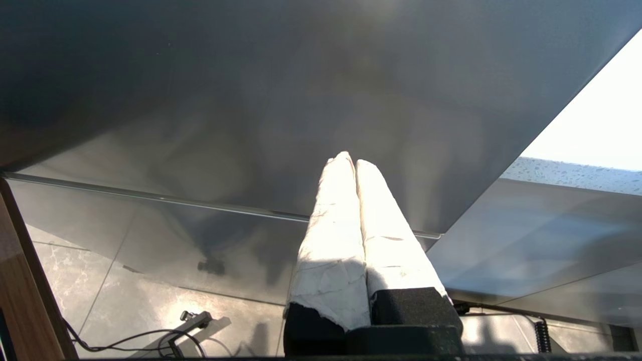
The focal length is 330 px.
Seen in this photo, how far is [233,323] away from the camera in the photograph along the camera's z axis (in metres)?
0.975

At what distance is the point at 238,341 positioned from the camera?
956mm

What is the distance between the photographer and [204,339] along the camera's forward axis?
3.113ft
